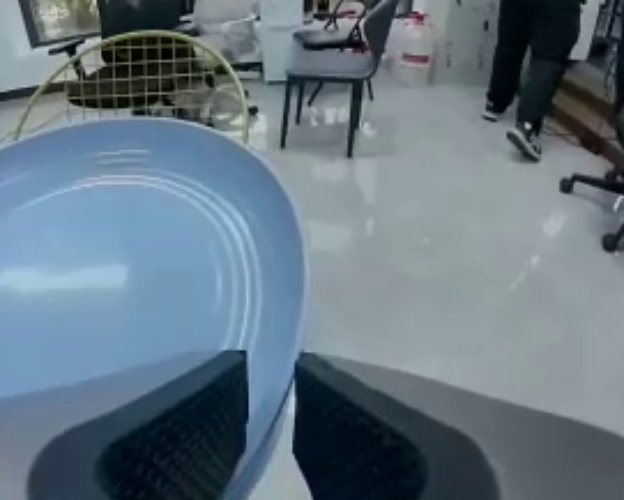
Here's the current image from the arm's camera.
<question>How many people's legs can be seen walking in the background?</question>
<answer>One person's legs can be seen.</answer>
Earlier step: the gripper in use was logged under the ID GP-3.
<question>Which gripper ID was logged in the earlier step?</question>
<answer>GP-3</answer>
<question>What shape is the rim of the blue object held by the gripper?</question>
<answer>Round and curved</answer>
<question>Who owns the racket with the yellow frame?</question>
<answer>I can't tell from the photo who owns the racket.</answer>
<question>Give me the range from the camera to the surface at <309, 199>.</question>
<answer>The camera is 4.6ft from the surface at <309, 199>.</answer>
